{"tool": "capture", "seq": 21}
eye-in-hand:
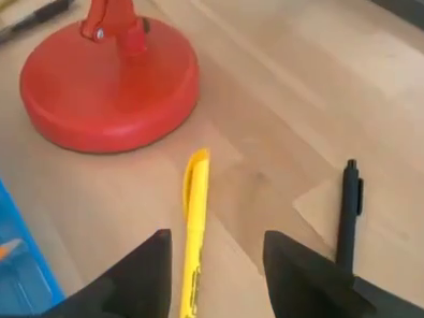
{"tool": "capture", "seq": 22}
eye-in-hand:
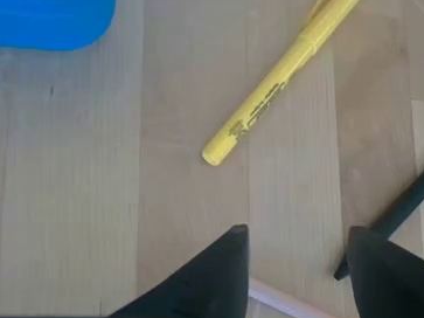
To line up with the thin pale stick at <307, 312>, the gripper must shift right.
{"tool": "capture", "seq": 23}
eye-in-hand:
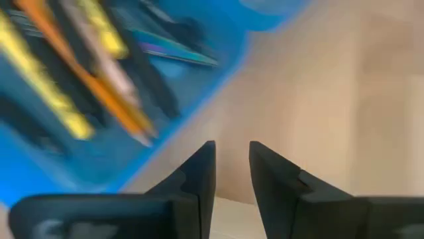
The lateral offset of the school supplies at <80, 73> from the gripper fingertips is 3.2 in to the left.
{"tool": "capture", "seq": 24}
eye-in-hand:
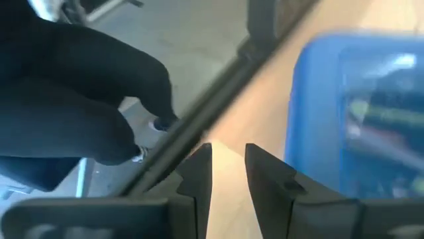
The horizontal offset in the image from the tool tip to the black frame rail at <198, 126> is 0.8 in to the left.
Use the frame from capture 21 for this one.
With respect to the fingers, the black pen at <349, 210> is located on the right.
